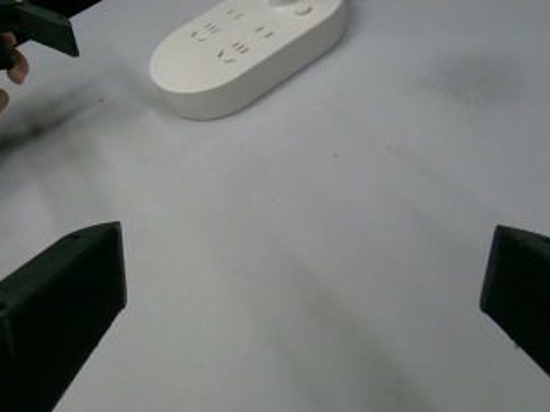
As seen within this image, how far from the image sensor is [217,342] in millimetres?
201

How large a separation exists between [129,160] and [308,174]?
144mm

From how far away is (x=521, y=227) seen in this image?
0.201m

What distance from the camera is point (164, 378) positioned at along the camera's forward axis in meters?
0.196

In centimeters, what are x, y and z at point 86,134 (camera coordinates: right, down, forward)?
(-16.4, -6.2, 32.0)

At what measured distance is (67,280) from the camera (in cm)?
7.0

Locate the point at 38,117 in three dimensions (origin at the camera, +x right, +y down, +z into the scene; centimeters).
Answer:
(-22.6, -8.5, 34.8)

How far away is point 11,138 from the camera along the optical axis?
0.340m

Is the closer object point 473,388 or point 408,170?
point 473,388

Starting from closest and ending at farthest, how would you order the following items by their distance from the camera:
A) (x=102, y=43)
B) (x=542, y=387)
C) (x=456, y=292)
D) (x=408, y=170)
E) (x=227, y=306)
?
(x=542, y=387) < (x=456, y=292) < (x=227, y=306) < (x=408, y=170) < (x=102, y=43)

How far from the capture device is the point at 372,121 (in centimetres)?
26.2

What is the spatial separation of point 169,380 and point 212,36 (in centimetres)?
25.8

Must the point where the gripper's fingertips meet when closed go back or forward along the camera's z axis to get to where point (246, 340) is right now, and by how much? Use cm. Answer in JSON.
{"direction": "forward", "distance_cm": 8.6}

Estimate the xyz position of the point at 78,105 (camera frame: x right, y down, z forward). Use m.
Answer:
(-0.186, -0.095, 0.346)

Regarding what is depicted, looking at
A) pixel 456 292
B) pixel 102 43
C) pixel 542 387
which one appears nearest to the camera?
pixel 542 387

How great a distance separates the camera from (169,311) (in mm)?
216

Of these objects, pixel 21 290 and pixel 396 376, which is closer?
pixel 21 290

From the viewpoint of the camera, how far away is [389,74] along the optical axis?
283mm

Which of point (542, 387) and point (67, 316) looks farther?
point (542, 387)

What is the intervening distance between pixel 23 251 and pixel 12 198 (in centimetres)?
6.0

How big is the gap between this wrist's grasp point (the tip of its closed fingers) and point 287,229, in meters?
0.117

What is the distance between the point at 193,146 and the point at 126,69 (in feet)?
0.471

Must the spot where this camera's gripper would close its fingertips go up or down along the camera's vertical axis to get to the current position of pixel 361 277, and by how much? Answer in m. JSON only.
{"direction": "down", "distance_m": 0.032}

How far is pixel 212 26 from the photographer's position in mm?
315

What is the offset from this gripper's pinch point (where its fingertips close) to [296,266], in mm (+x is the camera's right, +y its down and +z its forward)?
(7, 29, 103)

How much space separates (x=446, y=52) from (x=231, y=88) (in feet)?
0.539

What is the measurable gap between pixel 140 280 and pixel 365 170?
15.8cm
